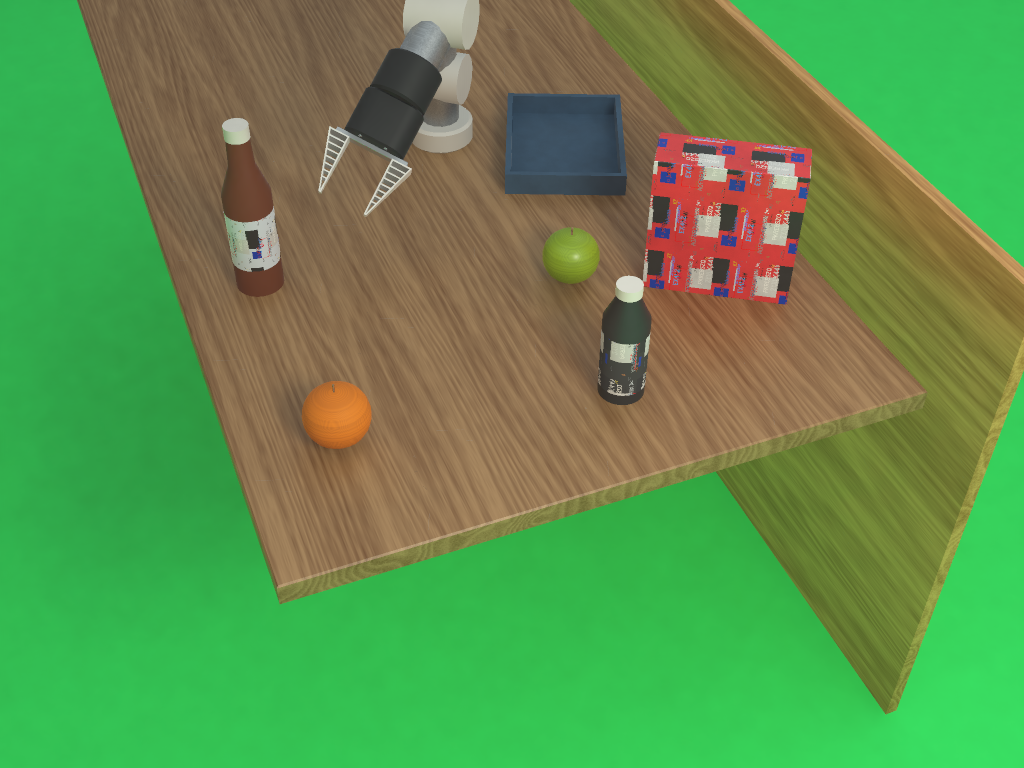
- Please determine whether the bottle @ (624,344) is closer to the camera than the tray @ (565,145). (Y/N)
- Y
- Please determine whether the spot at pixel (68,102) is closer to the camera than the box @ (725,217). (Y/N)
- N
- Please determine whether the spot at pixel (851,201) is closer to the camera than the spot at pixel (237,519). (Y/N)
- Y
